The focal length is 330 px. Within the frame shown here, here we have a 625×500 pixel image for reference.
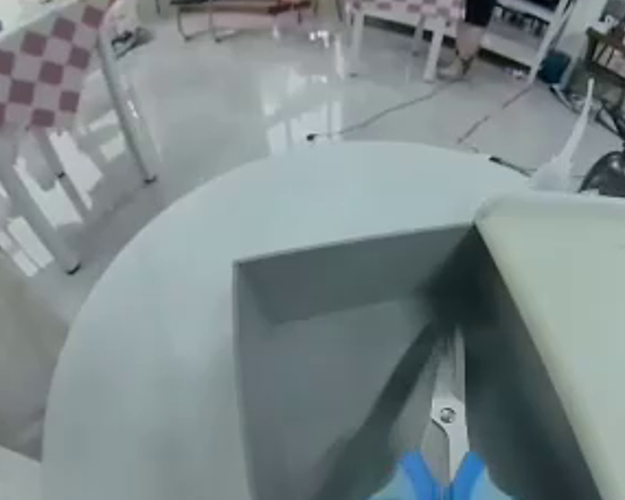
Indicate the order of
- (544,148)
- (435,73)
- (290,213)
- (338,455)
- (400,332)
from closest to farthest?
(338,455) → (400,332) → (290,213) → (544,148) → (435,73)

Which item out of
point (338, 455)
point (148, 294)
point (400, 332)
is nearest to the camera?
point (338, 455)

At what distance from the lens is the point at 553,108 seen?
2073mm

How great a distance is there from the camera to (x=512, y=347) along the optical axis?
0.128 m

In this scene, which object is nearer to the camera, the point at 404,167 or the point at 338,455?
the point at 338,455

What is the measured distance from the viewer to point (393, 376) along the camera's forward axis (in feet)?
0.535

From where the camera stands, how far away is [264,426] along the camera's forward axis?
131 mm

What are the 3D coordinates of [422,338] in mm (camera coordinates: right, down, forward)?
(59, 48, 175)

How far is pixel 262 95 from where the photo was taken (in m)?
2.040

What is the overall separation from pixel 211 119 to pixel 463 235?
6.394 feet

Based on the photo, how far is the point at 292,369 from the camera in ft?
0.573

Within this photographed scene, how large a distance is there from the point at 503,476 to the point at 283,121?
1840 millimetres

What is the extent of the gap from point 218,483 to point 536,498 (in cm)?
15.8

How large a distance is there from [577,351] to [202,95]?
238.3 centimetres

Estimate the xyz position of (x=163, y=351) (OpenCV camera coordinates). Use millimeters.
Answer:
(-94, 56, 206)

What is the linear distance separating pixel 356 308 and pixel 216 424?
0.100 meters

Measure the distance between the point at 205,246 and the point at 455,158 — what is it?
0.238 m

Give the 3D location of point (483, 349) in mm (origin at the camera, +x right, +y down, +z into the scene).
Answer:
(90, 51, 157)

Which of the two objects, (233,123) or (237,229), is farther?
(233,123)

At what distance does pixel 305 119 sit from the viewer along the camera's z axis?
1778 mm

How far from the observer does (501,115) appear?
1881 millimetres

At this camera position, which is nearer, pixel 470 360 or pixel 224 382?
pixel 470 360

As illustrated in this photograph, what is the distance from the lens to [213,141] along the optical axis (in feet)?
5.636
